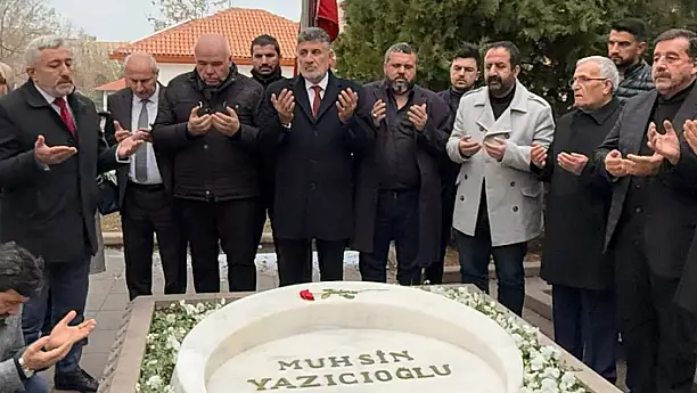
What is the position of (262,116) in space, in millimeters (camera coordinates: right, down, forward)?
(-503, -467, 4557)

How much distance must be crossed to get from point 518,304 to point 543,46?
3.10 metres

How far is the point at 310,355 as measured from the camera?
3.25 metres

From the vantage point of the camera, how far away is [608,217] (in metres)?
3.94

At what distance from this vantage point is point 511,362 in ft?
10.1

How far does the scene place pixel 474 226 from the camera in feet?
15.1

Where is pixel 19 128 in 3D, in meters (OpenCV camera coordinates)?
(-1.68, -0.35, 3.96)

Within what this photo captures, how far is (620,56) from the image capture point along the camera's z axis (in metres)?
4.52

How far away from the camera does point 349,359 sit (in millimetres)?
3224

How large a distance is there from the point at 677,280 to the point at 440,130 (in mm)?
1863

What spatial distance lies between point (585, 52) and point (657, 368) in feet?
12.2

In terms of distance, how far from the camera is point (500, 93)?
4606 millimetres

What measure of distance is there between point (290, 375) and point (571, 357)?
4.08 ft

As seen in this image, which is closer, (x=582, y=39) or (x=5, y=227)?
(x=5, y=227)

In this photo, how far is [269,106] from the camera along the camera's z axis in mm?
4530

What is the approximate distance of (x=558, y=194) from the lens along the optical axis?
13.7 feet

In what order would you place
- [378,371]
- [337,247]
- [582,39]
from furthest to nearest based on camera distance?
[582,39]
[337,247]
[378,371]

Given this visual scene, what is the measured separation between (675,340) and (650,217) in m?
0.56

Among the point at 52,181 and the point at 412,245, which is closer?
the point at 52,181

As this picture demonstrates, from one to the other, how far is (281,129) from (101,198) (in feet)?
3.62

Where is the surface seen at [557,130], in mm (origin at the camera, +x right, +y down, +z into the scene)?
(1153, -364, 4312)

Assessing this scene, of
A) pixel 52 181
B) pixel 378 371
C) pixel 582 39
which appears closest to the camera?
pixel 378 371

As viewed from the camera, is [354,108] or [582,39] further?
[582,39]
